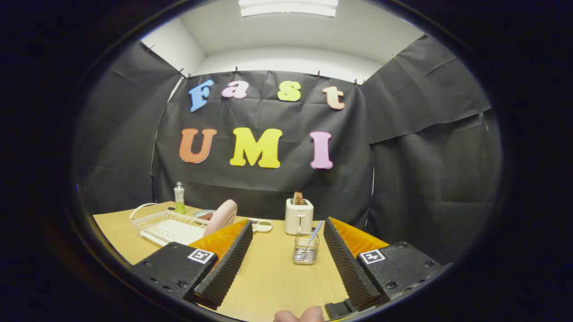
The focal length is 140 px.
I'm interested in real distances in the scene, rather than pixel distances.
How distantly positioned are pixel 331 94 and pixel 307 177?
2.788 feet

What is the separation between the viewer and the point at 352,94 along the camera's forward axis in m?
1.089

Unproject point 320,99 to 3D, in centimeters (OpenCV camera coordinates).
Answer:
(24.7, -61.7, 107.4)

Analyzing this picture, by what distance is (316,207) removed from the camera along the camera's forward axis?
0.975 m

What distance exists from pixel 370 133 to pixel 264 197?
3.261ft

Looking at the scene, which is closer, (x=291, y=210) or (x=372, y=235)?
(x=291, y=210)

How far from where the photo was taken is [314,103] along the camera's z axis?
42.01 inches

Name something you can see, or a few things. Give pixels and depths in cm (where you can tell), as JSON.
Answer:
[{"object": "wire basket", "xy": [306, 250]}, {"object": "small tray", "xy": [262, 224], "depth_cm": 68.0}, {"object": "white toaster", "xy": [299, 215], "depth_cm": 58.8}, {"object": "white dish rack", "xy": [167, 227]}, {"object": "pink plate", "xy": [222, 218]}, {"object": "green bottle", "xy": [179, 198], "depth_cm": 59.8}]

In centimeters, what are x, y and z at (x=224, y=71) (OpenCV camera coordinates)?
(-66.1, -107.4, 102.9)

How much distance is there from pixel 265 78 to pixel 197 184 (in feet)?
3.704

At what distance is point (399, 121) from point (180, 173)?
161.7 centimetres

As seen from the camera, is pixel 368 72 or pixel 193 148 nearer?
pixel 193 148

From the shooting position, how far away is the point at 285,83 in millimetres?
1053

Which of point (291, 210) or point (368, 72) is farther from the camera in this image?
point (368, 72)

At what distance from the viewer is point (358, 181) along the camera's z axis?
0.998 meters

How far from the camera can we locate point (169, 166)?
33.05 inches

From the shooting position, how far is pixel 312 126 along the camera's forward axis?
1.044 meters

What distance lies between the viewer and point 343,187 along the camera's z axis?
3.305 ft
